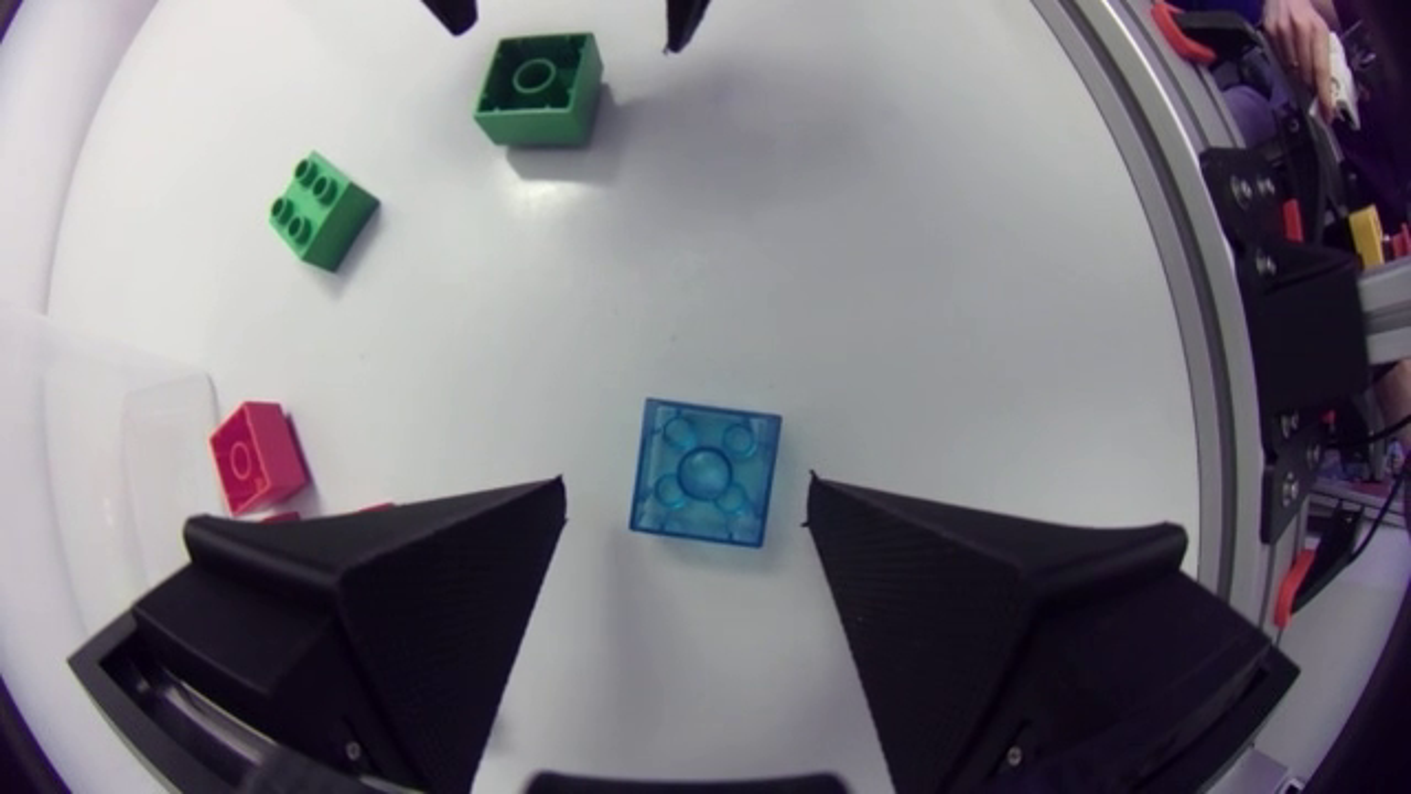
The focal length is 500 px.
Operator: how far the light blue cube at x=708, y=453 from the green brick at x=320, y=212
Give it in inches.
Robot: 5.8 inches
